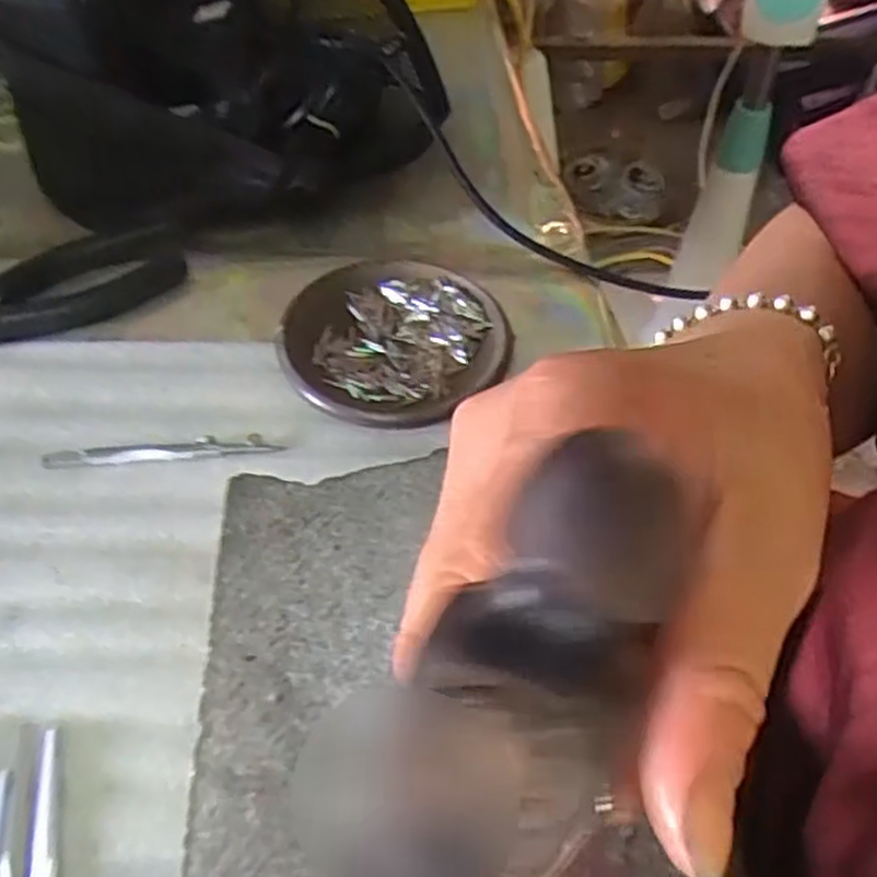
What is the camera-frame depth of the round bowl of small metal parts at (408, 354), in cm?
43.3
